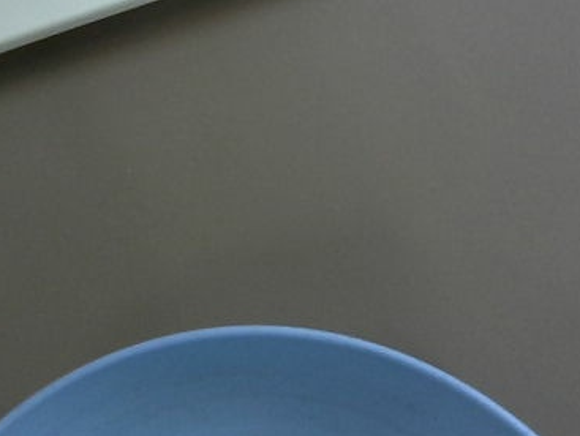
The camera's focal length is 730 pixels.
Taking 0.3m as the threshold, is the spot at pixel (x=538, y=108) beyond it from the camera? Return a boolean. False
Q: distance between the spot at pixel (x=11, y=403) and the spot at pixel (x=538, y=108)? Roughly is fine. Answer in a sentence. The real-world distance between the spot at pixel (x=11, y=403) and the spot at pixel (x=538, y=108) is approximately 0.19m.
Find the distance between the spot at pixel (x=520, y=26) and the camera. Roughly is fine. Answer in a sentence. The camera depth at the spot at pixel (x=520, y=26) is 0.24m.
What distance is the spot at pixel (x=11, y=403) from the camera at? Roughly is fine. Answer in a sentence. The camera sees the spot at pixel (x=11, y=403) at a depth of 0.24m.
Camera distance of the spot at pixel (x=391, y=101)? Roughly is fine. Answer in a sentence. The camera is separated from the spot at pixel (x=391, y=101) by 0.24m.
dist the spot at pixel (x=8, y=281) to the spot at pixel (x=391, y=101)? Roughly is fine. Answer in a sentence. The vector from the spot at pixel (x=8, y=281) to the spot at pixel (x=391, y=101) has a length of 0.14m.
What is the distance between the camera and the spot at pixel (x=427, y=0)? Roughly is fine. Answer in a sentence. The camera sees the spot at pixel (x=427, y=0) at a depth of 0.24m.
